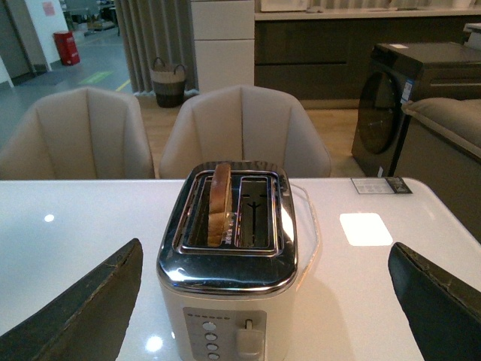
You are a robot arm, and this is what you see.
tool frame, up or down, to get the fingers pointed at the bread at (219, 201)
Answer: down
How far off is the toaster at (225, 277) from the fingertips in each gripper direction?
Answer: left by 2.3 centimeters, down by 15.3 centimeters, forward by 12.8 centimeters
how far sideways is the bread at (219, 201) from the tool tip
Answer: left by 3.3 centimeters
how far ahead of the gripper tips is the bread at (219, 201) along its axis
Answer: 21.2 centimeters
